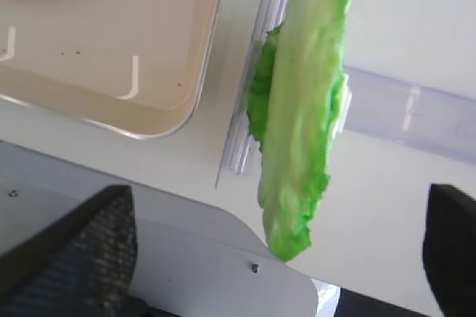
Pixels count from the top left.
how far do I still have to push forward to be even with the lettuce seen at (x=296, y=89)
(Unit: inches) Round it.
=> 2 in.
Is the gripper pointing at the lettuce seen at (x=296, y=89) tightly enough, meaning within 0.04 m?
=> Yes.
